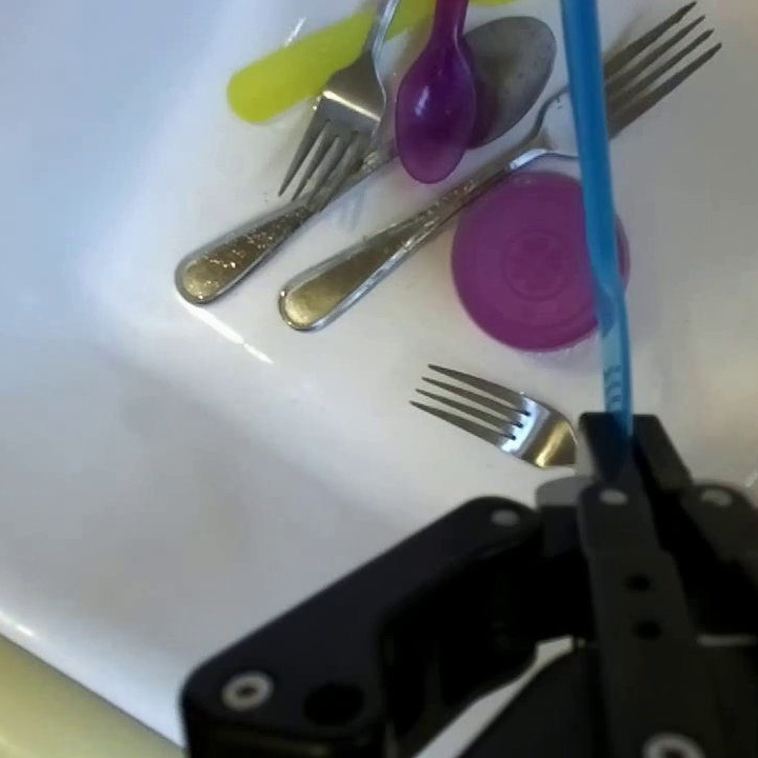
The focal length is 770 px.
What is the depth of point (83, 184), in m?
0.324
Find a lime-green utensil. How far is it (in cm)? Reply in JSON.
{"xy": [281, 85], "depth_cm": 33.0}
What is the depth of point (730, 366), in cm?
34.0
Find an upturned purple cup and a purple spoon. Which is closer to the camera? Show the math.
Upturned purple cup: at (517, 263), depth ≈ 25.7 cm
Purple spoon: at (436, 112), depth ≈ 31.9 cm
Compare the depths: 25.7 < 31.9
Answer: upturned purple cup
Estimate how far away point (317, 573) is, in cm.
29.6
